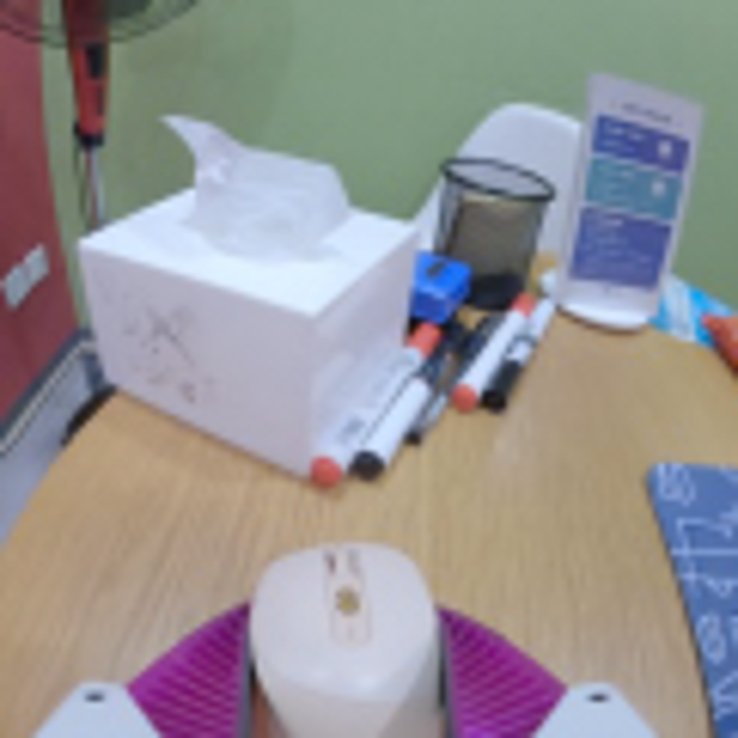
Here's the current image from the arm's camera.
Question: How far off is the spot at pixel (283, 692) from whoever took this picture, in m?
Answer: 0.110

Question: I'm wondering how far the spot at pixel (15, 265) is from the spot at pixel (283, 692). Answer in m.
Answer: 1.384

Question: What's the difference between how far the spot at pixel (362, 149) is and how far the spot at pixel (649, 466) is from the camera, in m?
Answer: 0.825

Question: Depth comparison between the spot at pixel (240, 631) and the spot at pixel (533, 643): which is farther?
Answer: spot at pixel (533, 643)

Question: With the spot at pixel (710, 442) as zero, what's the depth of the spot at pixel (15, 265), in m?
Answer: 0.811

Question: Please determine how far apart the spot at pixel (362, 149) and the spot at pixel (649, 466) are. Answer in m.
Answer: 1.003

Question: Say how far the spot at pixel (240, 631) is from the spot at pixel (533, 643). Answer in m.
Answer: 0.130

